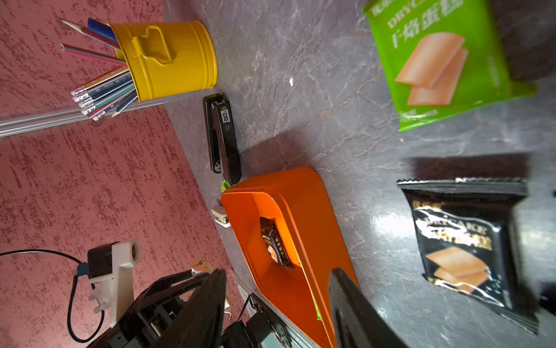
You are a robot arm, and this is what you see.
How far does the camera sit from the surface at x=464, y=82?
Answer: Roughly 3.6 inches.
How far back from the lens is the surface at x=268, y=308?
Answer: Roughly 22.6 inches.
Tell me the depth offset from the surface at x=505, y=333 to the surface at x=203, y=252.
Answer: Roughly 26.7 inches.
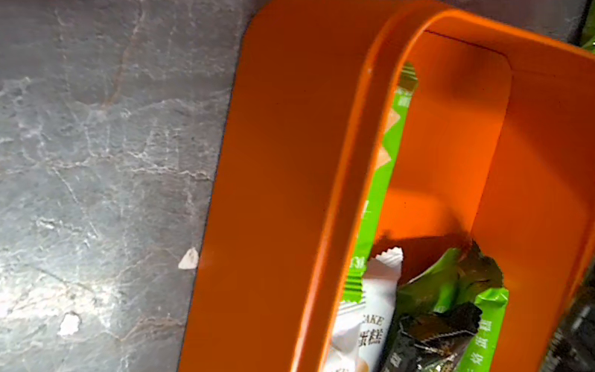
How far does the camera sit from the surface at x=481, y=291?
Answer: Roughly 10.9 inches.
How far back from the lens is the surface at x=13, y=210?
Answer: Roughly 5.2 inches.
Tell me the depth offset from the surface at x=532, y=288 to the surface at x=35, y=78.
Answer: Roughly -6.9 inches.
